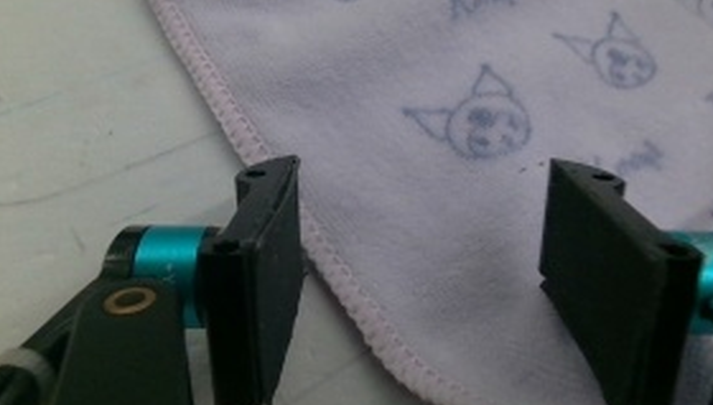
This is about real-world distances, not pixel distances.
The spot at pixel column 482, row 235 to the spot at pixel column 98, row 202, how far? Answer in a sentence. The real-world distance between the spot at pixel column 482, row 235 and the spot at pixel column 98, row 202 is approximately 74 mm.
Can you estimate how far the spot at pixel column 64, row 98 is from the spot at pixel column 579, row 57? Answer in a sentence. Measured point to point, the spot at pixel column 579, row 57 and the spot at pixel column 64, row 98 are 129 mm apart.
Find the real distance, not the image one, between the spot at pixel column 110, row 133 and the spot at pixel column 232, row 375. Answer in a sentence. The estimated distance from the spot at pixel column 232, row 375 to the spot at pixel column 110, row 133 is 68 mm.
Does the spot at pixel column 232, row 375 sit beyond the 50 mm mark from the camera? Yes.
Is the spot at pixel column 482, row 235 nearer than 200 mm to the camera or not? Yes.
